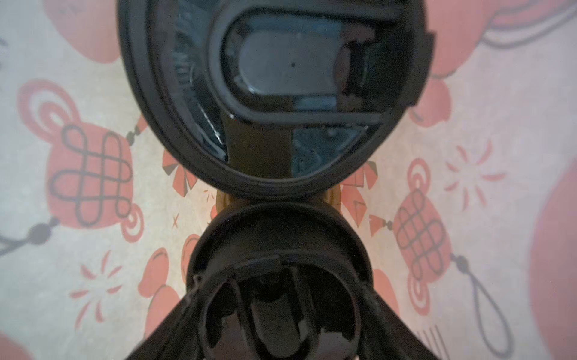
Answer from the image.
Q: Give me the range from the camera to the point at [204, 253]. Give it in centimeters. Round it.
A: Somewhere near 9 cm.
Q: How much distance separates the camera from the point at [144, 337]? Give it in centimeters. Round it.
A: The depth is 21 cm.
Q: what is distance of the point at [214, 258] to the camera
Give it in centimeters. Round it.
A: 8 cm, roughly.
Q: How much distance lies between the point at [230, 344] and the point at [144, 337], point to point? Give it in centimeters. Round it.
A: They're about 20 cm apart.
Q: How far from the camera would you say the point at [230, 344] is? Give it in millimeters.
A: I'd estimate 76 mm.
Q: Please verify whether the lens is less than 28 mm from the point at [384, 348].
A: no
